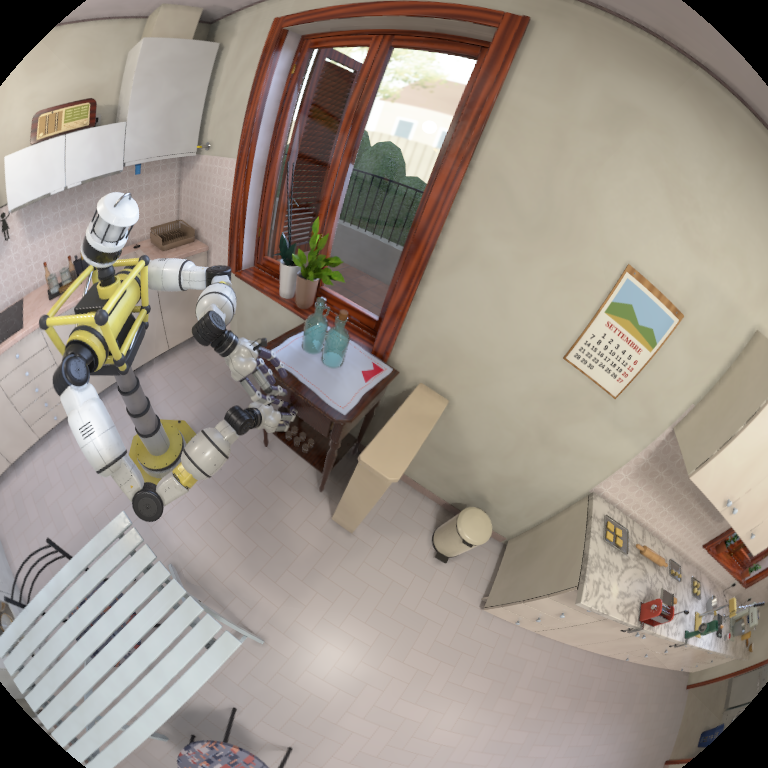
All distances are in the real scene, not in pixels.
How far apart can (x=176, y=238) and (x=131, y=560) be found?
93.35 inches

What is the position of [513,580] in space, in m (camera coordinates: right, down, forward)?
(0.786, 1.192, 1.377)

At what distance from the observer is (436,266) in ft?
3.777

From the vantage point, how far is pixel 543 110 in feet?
1.937

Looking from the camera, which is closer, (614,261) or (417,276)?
(614,261)

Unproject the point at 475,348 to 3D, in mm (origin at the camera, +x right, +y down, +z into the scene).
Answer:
(408, -158, 1256)

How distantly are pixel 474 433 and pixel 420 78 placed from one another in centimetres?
514.0

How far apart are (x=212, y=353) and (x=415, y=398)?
1.939m

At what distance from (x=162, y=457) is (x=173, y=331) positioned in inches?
45.92

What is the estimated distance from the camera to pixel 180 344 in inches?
88.47

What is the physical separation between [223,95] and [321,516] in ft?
9.567

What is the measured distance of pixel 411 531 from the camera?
178.0 cm

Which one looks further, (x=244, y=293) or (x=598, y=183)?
(x=244, y=293)

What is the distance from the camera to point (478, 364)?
1.288 metres

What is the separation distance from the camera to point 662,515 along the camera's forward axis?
40.97 inches

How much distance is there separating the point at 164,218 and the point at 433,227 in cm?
238.0

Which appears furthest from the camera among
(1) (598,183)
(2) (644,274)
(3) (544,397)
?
(3) (544,397)

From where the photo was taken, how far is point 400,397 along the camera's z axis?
1.641 meters

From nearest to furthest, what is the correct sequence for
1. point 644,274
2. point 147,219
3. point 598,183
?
point 598,183
point 644,274
point 147,219

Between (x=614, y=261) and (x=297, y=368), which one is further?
(x=297, y=368)

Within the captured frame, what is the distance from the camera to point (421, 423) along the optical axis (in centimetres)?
130.9

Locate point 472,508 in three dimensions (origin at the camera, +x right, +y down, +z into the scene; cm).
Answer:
(53.6, 75.4, 161.1)

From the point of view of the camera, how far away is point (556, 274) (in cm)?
91.3
